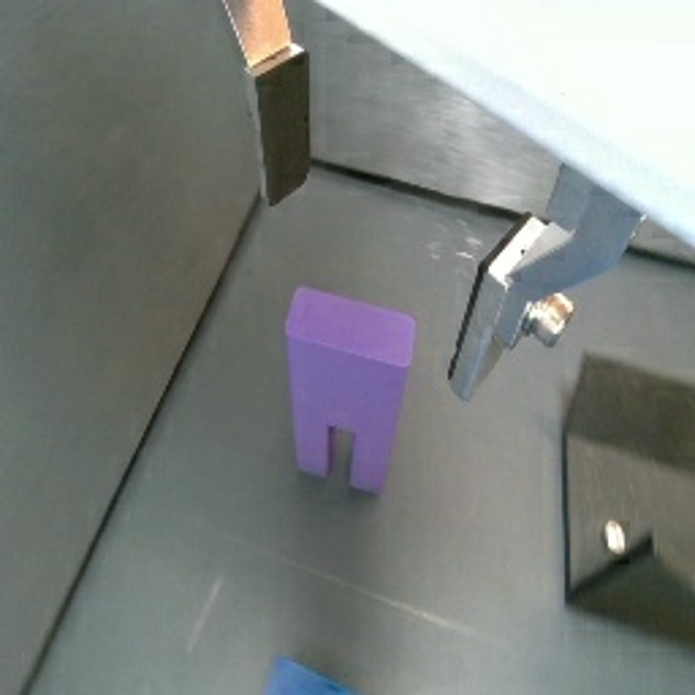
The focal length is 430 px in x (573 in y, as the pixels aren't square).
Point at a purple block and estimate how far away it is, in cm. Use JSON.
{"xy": [351, 359], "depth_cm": 17.5}
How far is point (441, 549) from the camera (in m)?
0.24
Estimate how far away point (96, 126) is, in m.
0.26
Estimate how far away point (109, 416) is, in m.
0.24
